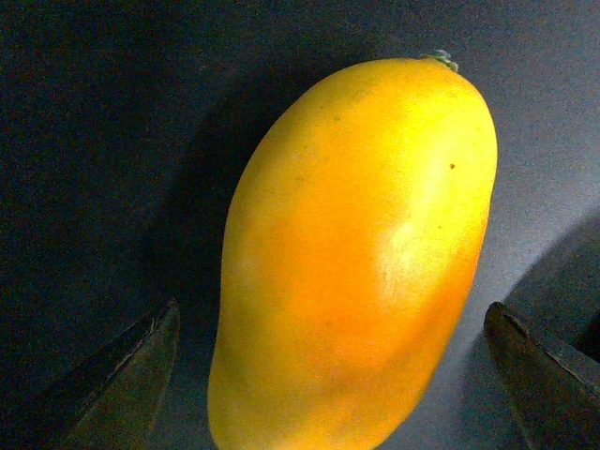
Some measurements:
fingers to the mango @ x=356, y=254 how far The distance from the fingertips to the mango @ x=356, y=254 is 3.4 centimeters.
